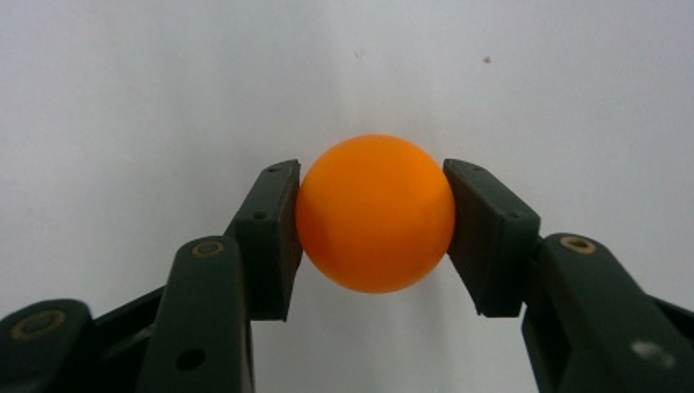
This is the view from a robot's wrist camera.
Prompt: Tell me how wide the orange ball is.
a) 0.004 metres
b) 0.018 metres
c) 0.039 metres
d) 0.008 metres
Response: c)

Prompt: I want to know how far the orange ball is from the camera.
a) 0.052 metres
b) 0.033 metres
c) 0.081 metres
d) 0.021 metres
Response: c)

